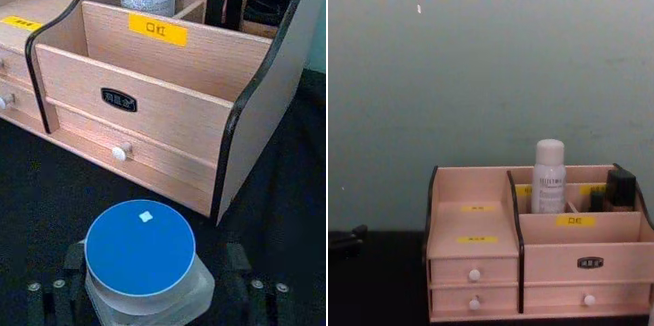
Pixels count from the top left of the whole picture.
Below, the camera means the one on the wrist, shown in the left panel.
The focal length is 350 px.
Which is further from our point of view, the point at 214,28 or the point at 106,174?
the point at 106,174

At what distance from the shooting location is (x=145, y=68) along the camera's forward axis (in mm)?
284

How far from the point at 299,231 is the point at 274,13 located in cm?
14.5

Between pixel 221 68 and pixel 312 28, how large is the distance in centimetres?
10.4

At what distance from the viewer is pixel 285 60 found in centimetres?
24.3

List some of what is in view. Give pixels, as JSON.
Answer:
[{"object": "jar", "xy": [141, 253]}]

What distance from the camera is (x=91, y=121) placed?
27.5 centimetres

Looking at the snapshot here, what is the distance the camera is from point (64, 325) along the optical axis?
0.12m

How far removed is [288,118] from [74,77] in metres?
0.20

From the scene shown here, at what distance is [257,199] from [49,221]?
151 mm

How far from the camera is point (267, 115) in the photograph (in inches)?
10.17

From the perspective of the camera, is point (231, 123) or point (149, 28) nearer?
point (231, 123)

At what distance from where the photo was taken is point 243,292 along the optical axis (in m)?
0.14

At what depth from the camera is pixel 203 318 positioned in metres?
0.20

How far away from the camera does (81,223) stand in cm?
24.7

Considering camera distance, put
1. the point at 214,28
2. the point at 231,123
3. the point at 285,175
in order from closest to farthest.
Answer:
1. the point at 231,123
2. the point at 214,28
3. the point at 285,175

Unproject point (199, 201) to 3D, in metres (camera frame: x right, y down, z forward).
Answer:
(0.026, 0.027, 0.254)

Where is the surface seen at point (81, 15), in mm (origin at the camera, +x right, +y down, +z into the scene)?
(-68, -122, 281)
